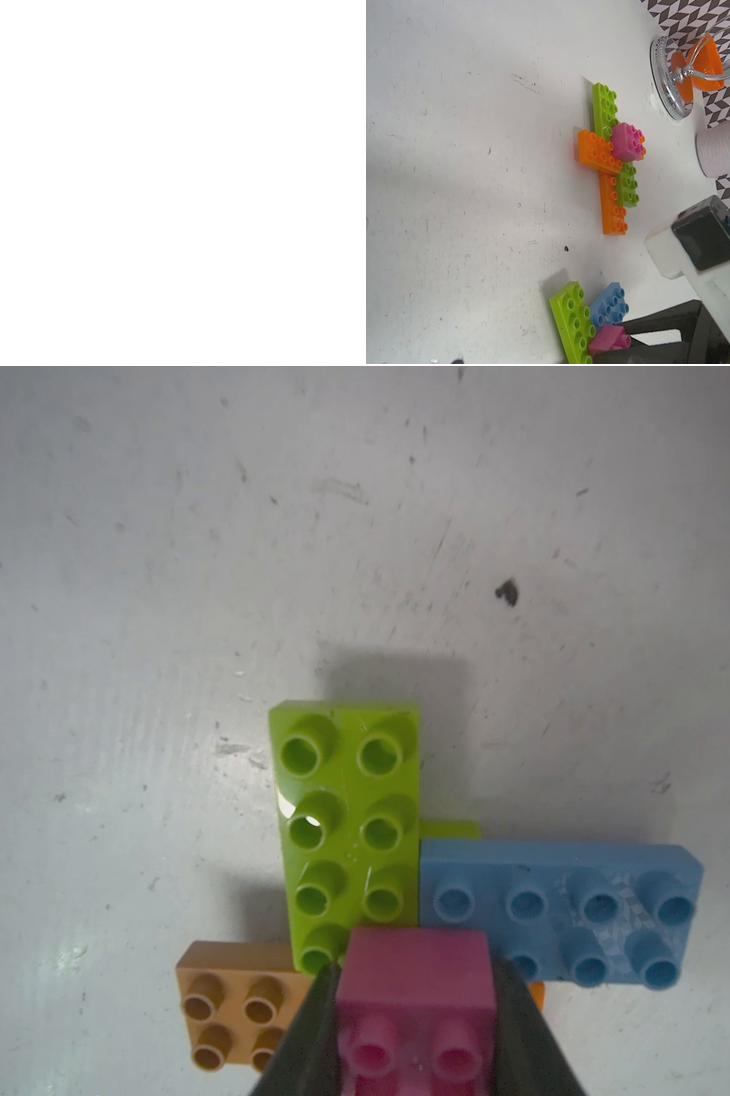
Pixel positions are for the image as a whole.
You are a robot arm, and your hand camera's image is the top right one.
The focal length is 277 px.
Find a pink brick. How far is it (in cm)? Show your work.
Pixel: (611, 338)
Endpoints: (591, 342), (627, 334)
Apparent size = sqrt((627 - 591)^2 + (342 - 334)^2) = 37 px
Real size: about 3.0 cm
Distance from the camera = focal length * real size / apparent size = 277 * 3.0 / 37 = 22.5 cm
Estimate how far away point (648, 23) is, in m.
0.536
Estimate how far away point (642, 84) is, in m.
0.455
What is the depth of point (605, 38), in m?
0.396
